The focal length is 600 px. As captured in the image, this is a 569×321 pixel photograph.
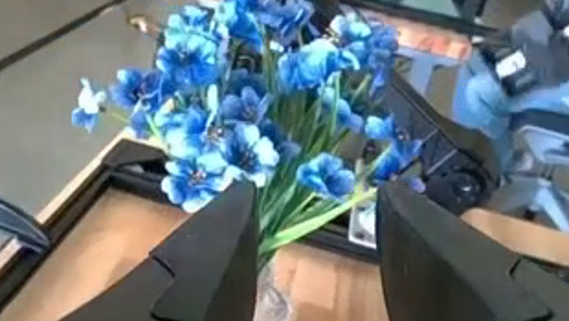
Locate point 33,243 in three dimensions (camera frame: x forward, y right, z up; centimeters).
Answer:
(55.3, -23.3, -7.6)

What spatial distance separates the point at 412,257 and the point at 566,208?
2.438 metres

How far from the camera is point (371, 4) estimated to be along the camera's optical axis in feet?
5.486

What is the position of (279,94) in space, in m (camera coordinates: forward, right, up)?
(0.365, -0.003, 0.041)

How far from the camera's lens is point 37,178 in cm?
211.8

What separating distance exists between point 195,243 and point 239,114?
268 mm

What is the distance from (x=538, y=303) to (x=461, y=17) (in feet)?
5.827

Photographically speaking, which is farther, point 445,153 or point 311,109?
point 445,153

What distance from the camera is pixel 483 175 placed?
60.3 centimetres

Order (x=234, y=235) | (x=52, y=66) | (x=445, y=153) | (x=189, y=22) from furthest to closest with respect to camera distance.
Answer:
(x=52, y=66) > (x=445, y=153) > (x=189, y=22) > (x=234, y=235)

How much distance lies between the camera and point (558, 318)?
0.062 metres

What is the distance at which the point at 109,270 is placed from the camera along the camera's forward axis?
0.578 metres

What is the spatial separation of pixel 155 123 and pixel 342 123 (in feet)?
0.369

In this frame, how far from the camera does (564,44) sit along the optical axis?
44.4 cm

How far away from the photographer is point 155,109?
0.326 metres

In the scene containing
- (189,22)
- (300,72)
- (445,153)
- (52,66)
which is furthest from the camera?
(52,66)

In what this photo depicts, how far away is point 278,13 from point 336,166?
12.1 centimetres

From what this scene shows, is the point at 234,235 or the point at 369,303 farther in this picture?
the point at 369,303

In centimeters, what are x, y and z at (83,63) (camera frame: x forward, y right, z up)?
(300.8, -103.7, 50.2)

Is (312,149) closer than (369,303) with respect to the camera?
Yes

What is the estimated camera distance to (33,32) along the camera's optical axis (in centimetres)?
322.8

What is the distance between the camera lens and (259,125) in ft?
1.071

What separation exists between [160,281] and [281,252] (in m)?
0.596
